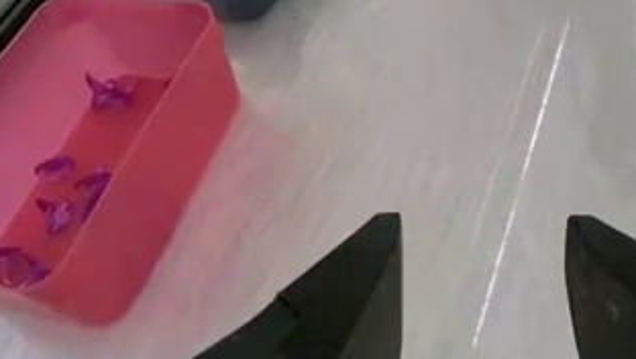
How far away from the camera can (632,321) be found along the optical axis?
0.248 feet

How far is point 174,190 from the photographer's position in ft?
1.261

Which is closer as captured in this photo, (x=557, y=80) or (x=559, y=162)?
(x=559, y=162)

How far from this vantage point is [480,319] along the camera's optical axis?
1.017 feet

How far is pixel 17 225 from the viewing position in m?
0.423

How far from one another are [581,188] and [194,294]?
8.27 inches

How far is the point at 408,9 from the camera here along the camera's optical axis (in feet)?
1.440

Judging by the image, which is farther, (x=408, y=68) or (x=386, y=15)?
(x=386, y=15)

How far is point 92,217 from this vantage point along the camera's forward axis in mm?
327

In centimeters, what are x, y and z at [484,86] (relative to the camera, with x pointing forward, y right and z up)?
(38.4, 10.0, 5.5)

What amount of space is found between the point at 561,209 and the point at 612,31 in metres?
0.130

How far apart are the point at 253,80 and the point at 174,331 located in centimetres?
16.8

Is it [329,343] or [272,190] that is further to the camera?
[272,190]

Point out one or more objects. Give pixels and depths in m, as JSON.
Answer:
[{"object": "pink bin", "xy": [54, 164], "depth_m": 0.437}]

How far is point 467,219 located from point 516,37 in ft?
0.435

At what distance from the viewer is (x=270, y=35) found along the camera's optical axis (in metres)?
0.462

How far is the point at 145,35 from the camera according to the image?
435 millimetres

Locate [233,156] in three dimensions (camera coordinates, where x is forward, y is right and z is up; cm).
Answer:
(41.1, -4.9, 1.5)
